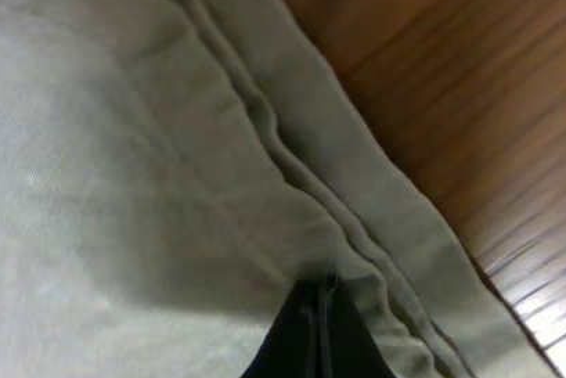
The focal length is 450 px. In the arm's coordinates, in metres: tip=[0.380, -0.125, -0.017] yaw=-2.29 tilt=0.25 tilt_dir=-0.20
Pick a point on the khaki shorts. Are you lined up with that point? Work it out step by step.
Khaki shorts: pixel (49, 140)
Going straight down, the gripper lands at: (322, 312)
Offset right in the image ≈ -0.059 m
Offset up in the image ≈ 0.036 m
Image right, in the arm's axes = (cos(yaw), sin(yaw)) = (cos(-2.29), sin(-2.29)) = (-0.659, -0.752)
Image up, in the arm's axes = (-sin(yaw), cos(yaw)) = (0.752, -0.659)
Move = offset right × image right + offset up × image up = -0.059 × (-0.659, -0.752) + 0.036 × (0.752, -0.659) = (0.066, 0.021) m
Goal = tip + move = (0.380, -0.125) + (0.066, 0.021) = (0.446, -0.104) m
Length of the move = √(0.066² + 0.021²) = 0.069 m
Lined up (within 0.02 m)? 0.069 ≥ 0.02, so no
